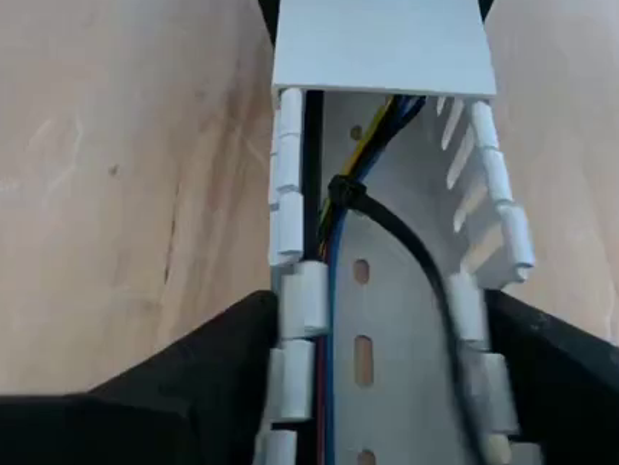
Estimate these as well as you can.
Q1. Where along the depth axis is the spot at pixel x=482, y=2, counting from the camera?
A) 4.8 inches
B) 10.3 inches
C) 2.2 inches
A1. A) 4.8 inches

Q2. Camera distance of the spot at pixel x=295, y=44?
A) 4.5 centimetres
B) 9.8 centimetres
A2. B) 9.8 centimetres

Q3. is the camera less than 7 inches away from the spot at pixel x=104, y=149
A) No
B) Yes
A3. B) Yes

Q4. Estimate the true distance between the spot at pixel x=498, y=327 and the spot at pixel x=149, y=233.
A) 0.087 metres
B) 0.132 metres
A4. A) 0.087 metres

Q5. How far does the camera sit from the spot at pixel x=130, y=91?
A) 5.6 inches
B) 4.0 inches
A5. A) 5.6 inches

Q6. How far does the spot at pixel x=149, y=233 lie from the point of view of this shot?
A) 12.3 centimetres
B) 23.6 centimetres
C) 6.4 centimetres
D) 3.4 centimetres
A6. A) 12.3 centimetres

